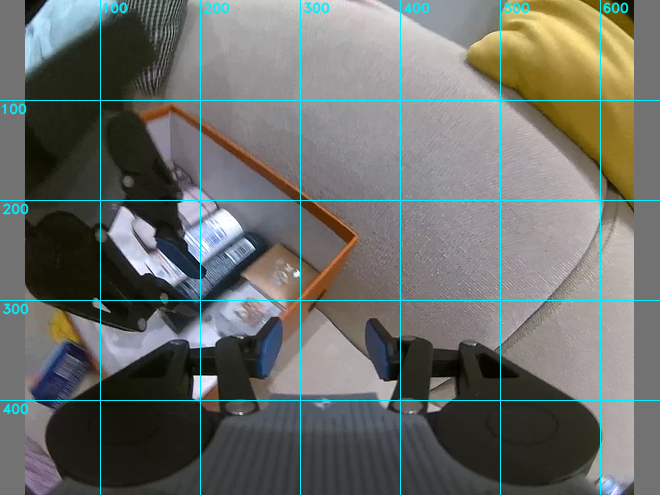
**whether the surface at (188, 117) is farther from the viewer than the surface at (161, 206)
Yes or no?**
Yes.

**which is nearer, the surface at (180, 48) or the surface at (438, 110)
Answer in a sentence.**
Looking at the surface at (180, 48) and the surface at (438, 110), what sits nearer the lens is the surface at (438, 110).

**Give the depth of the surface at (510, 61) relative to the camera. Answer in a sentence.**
The distance from the camera to the surface at (510, 61) is 15.3 centimeters.

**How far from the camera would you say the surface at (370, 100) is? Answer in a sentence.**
In camera coordinates, the surface at (370, 100) has a depth of 21.3 centimeters.

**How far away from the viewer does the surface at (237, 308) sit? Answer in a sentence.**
The distance between the camera and the surface at (237, 308) comes out to 24.8 centimeters.

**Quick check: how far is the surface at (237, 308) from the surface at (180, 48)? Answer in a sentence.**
The straight-line distance between the surface at (237, 308) and the surface at (180, 48) is 36.5 centimeters.

